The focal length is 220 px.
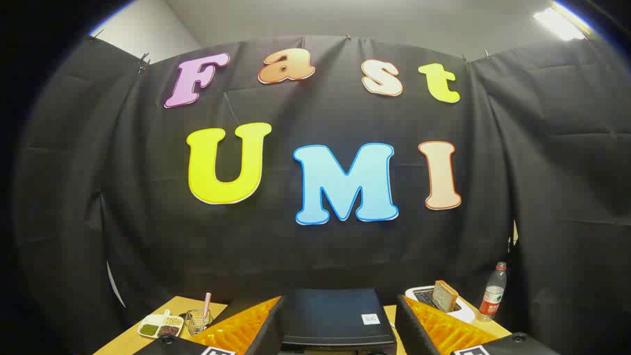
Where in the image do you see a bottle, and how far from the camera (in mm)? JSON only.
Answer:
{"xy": [493, 292], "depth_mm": 404}

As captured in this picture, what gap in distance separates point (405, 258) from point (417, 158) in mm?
423

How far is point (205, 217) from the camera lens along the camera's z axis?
2.335 feet

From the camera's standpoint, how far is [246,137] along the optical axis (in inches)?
29.54

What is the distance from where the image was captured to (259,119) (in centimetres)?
76.9

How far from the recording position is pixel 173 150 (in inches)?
29.16

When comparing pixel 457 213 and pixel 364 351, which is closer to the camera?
pixel 364 351

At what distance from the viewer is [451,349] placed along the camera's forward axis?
5.1 centimetres

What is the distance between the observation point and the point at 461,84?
0.828 m

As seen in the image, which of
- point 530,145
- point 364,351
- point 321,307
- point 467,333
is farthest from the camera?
point 530,145

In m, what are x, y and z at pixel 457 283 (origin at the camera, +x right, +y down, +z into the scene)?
(0.578, 0.485, 0.680)

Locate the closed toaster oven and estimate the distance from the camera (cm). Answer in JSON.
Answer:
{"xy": [333, 342], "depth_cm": 25.1}

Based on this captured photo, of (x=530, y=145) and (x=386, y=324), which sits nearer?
(x=386, y=324)

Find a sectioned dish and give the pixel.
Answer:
(159,326)

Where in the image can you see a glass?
(197, 319)

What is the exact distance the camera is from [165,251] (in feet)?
2.256

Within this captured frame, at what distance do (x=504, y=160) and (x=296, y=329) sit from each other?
102.7 cm

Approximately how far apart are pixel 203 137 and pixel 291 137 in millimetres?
339

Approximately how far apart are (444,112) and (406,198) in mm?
471

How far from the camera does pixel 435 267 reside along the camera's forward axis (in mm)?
694

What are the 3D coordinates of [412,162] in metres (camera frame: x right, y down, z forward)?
(0.347, -0.072, 0.757)

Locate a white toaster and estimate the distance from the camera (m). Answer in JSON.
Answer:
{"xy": [464, 310], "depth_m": 0.304}
